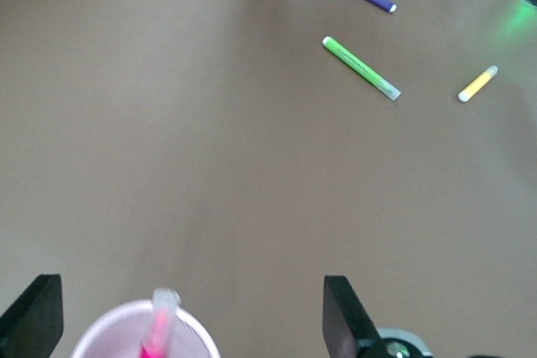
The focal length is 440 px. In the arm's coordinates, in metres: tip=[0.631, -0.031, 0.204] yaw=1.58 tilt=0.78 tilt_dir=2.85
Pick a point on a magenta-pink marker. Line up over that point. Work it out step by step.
Magenta-pink marker: at (154, 349)
Going straight down, the gripper lands at: (145, 351)
Offset right in the picture ~ 0.006 m
Offset up in the picture ~ 0.001 m
Picture right, in the arm's axes = (cos(yaw), sin(yaw)) = (cos(1.58), sin(1.58)) = (-0.009, 1.000)
Picture up, in the arm's axes = (-sin(yaw), cos(yaw)) = (-1.000, -0.009)
Move = offset right * picture right + offset up * picture up = 0.006 * (-0.009, 1.000) + 0.001 * (-1.000, -0.009) = (-0.001, 0.006) m
New position = tip + move = (0.631, -0.031) + (-0.001, 0.006) = (0.630, -0.025) m
Distance to move = sqrt((-0.001)**2 + 0.006**2) = 0.006 m
Lined up before the move (within 0.02 m)? 0.006 < 0.02, so yes
